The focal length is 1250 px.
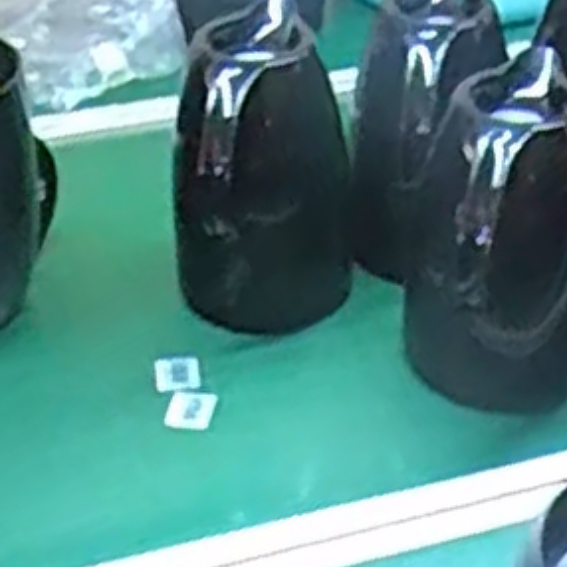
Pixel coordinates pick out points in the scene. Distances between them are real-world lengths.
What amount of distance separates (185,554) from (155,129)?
1.622ft

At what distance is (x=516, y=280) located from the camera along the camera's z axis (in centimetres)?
83.1

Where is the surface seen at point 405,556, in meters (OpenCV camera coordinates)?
(0.072, 0.161, 0.732)

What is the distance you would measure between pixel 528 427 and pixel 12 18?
0.766 m

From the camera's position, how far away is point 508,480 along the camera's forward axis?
0.761 metres

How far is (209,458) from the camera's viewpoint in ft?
2.632

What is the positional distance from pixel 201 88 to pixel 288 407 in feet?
0.722

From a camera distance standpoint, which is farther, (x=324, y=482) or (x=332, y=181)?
(x=332, y=181)

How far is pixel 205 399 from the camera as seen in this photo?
2.774 feet

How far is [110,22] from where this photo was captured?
1.188m

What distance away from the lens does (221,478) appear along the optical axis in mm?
782

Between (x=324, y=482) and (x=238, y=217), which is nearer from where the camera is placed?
(x=324, y=482)

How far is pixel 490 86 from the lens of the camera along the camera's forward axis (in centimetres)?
79.2

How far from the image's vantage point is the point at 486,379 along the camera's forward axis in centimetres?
83.9

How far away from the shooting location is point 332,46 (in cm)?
134.8

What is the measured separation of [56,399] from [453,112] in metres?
0.323

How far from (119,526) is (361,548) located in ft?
0.472

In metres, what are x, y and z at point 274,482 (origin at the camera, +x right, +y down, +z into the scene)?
(-0.006, 0.125, 0.786)

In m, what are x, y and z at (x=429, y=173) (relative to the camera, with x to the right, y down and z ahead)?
(0.098, -0.074, 0.845)

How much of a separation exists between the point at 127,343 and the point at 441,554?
28.4 cm
